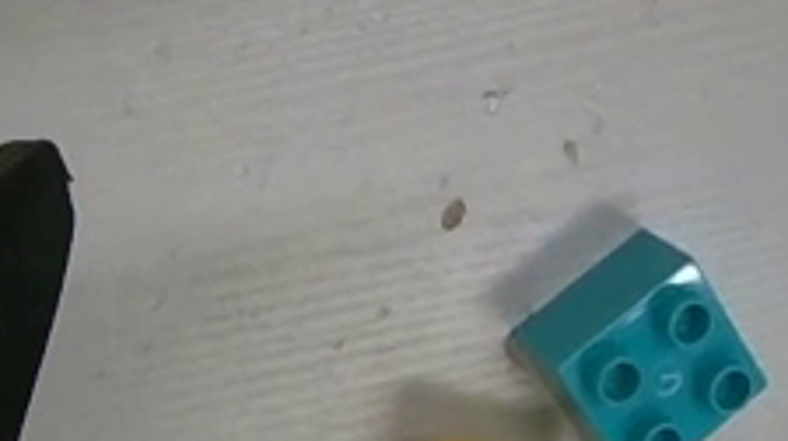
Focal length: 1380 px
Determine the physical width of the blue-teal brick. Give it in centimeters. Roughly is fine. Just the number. 3
